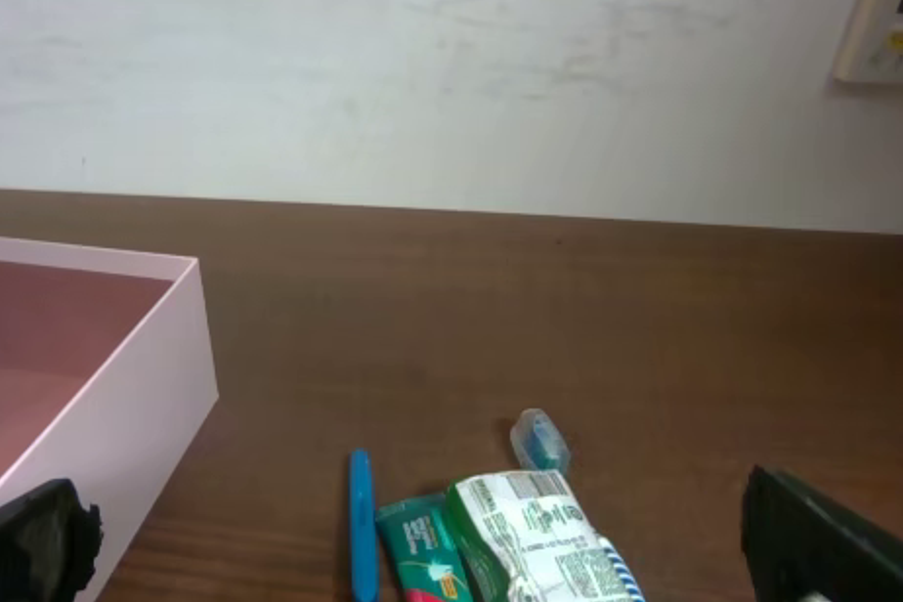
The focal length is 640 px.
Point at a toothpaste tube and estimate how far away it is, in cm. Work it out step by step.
Location: (419, 544)
Edge pixels: (401, 579), (459, 562)
Apparent size = √((459 - 401)² + (579 - 562)²) = 60 px
Actual size ≈ 2.5 cm
Distance from the camera = focal length · actual size / apparent size = 640 · 2.5 / 60 = 26.7 cm
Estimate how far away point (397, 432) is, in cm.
35.2
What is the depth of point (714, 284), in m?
0.507
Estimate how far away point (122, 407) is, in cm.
26.3
